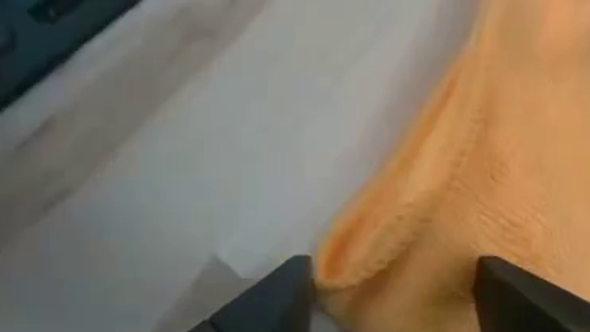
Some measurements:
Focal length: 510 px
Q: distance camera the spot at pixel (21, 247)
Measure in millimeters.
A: 115 millimetres
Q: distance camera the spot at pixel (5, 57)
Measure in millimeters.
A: 126 millimetres
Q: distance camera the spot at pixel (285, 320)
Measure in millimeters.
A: 78 millimetres
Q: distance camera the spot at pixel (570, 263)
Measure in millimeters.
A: 128 millimetres
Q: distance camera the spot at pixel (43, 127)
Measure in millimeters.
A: 125 millimetres
